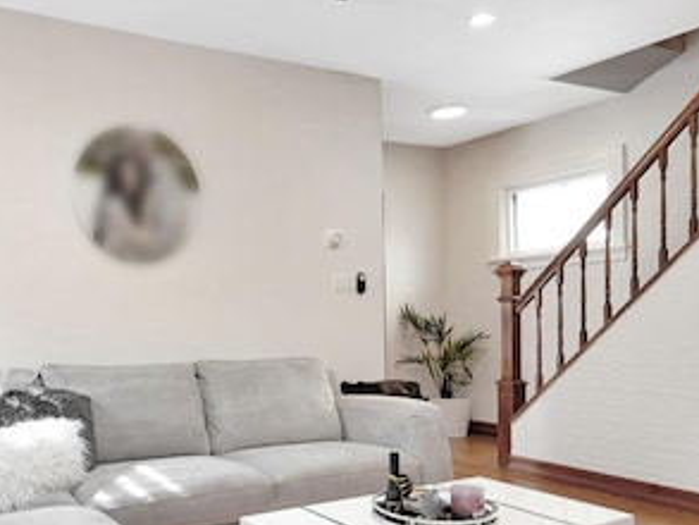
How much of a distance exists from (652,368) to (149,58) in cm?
328

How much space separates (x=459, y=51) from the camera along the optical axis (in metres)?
4.24

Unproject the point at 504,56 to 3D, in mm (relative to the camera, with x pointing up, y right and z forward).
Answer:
(1179, 830, 4379)

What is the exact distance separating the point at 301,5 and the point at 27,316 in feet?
6.55

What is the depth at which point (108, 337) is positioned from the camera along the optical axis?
3248 mm

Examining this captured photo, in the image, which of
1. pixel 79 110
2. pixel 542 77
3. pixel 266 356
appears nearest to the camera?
pixel 79 110

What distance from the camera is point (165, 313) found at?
347cm

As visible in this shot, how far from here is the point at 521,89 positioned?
506cm

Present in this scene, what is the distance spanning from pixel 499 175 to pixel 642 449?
8.75 feet

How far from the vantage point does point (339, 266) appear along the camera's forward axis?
4243 millimetres

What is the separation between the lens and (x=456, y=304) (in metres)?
6.42

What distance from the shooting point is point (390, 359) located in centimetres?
616

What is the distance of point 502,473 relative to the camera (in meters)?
4.68

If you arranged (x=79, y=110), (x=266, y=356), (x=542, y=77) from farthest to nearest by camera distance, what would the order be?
(x=542, y=77) → (x=266, y=356) → (x=79, y=110)

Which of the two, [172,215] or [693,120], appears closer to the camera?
[172,215]

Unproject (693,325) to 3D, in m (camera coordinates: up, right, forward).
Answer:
(-0.36, 1.76, 4.16)

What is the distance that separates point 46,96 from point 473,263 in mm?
4149

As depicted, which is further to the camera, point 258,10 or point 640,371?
point 640,371

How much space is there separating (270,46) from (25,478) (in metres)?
2.70

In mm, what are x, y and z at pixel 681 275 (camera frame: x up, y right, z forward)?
(-97, 1719, 4234)

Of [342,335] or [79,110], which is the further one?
[342,335]

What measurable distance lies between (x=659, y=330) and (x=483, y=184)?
2390 millimetres

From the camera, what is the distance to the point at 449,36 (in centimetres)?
400
